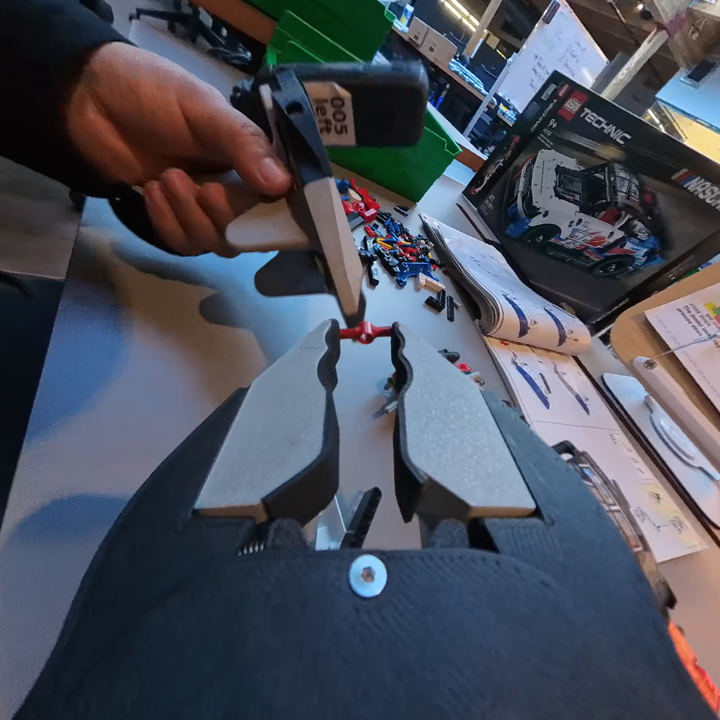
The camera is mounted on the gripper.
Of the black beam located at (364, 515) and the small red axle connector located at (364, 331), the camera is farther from the black beam.
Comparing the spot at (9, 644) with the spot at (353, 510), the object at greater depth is the spot at (353, 510).
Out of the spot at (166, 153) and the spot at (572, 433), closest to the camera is the spot at (166, 153).
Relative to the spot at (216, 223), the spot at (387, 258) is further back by 19.1 cm.
